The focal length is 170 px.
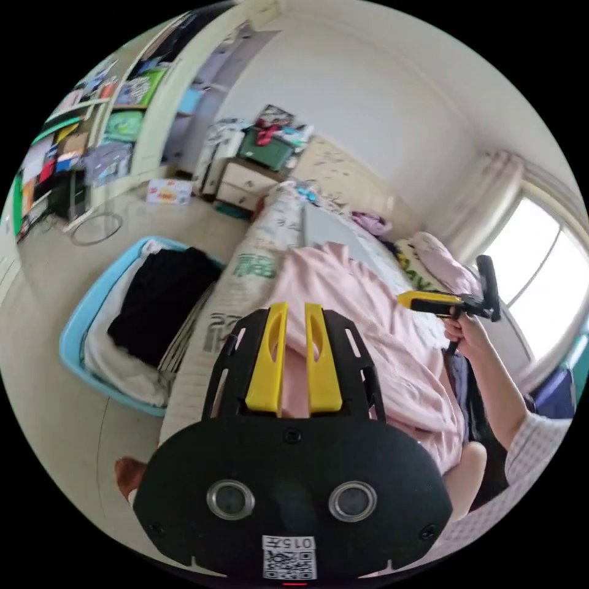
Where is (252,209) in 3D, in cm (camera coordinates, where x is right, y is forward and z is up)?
(-46.3, 156.7, 91.0)

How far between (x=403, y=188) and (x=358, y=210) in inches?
32.28

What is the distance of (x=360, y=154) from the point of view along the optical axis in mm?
1615

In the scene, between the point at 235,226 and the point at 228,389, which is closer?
the point at 228,389

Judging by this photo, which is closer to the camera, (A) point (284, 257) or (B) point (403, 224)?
(A) point (284, 257)

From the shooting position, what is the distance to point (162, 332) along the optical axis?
38.3 cm

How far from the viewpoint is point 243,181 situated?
137.1 centimetres

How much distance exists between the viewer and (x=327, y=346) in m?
0.088

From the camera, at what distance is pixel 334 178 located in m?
1.783

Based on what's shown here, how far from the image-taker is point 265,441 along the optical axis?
0.043 meters

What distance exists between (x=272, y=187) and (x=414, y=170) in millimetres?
1987

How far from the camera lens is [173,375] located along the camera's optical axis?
1.205 feet

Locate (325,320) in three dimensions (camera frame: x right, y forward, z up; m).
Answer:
(0.017, 0.106, -0.013)

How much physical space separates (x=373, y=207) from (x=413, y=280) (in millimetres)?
1201

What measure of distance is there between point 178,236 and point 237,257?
1.013 m

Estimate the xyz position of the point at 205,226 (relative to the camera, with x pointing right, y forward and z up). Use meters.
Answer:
(-0.808, 1.298, 0.642)

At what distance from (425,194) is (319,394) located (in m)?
3.048

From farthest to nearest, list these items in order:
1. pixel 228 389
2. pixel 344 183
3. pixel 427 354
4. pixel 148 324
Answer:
pixel 344 183, pixel 427 354, pixel 148 324, pixel 228 389

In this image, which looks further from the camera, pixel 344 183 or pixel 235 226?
pixel 344 183

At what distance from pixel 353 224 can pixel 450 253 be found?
1414 mm

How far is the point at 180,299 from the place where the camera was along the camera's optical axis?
18.09 inches

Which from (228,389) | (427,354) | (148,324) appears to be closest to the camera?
(228,389)

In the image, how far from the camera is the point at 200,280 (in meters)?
0.544
